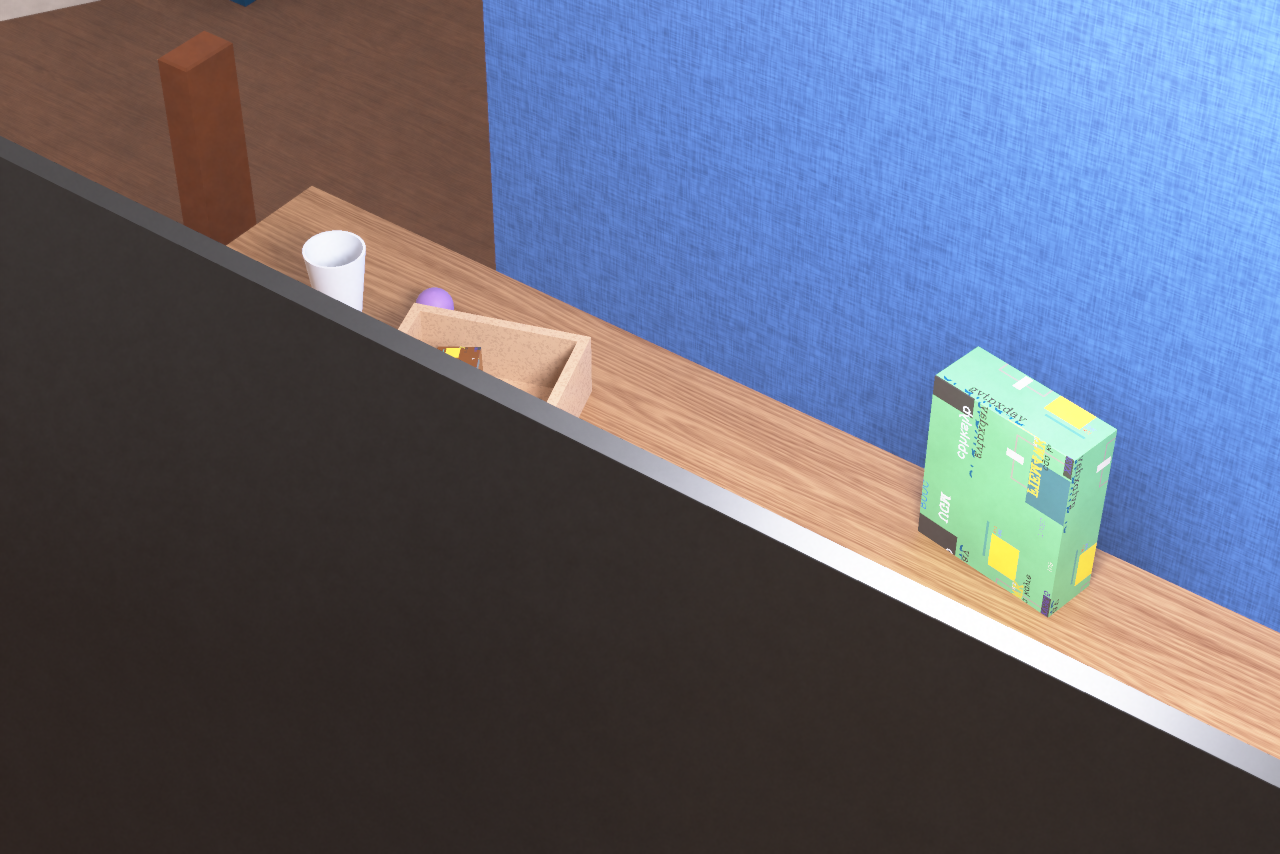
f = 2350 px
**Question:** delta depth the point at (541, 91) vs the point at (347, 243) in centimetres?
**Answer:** 40

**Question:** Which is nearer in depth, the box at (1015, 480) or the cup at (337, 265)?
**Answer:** box

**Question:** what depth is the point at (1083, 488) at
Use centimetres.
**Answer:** 219

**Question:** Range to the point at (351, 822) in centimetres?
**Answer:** 211

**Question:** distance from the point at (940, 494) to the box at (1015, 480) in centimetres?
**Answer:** 11

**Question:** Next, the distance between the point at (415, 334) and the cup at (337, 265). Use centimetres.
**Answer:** 17

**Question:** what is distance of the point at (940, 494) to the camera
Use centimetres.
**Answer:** 231

